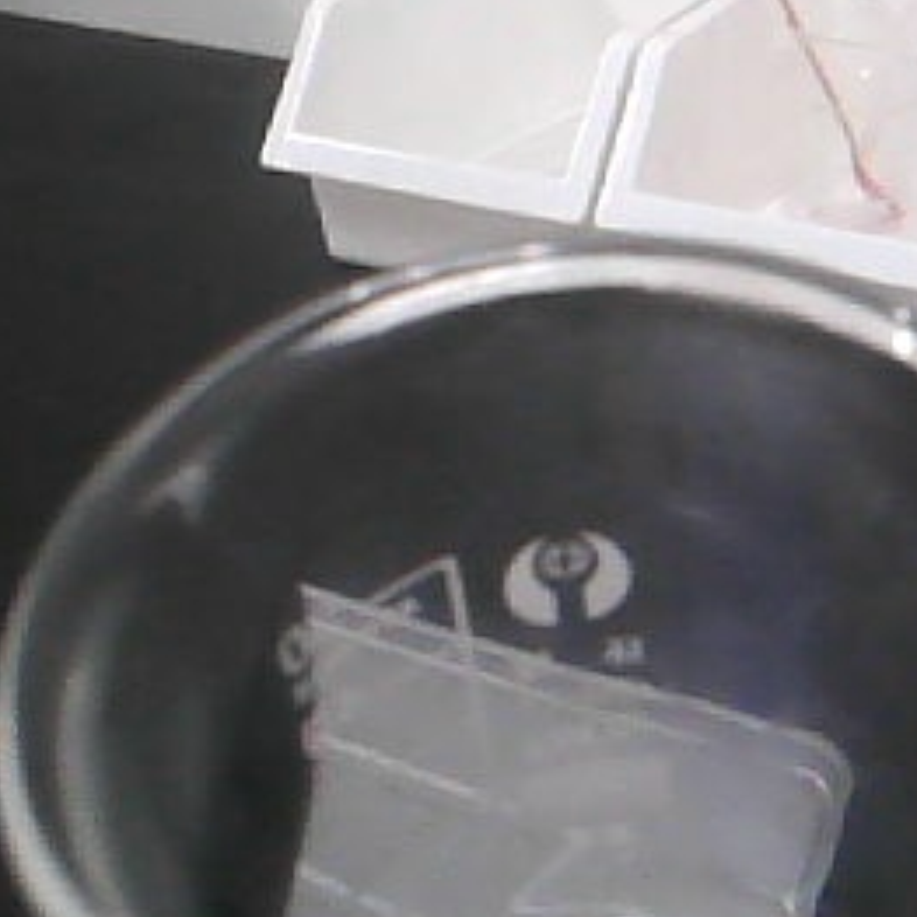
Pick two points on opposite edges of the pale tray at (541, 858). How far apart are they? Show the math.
Actual span ≈ 3.4 cm
Opposite edges: (310, 833), (818, 890)
Span in the image = √((818 - 310)² + (890 - 833)²) = 511 px
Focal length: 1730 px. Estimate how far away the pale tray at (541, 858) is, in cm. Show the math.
Depth = focal length · actual span / span in the image = 1730 · 3.4 / 511 = 11.5 cm
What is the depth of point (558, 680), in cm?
12.2
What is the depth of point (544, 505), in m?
0.118
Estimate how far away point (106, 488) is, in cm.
10.6
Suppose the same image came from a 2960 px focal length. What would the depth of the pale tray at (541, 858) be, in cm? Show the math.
Depth = focal length · actual span / span in the image = 2960 · 3.4 / 511 = 19.7 cm
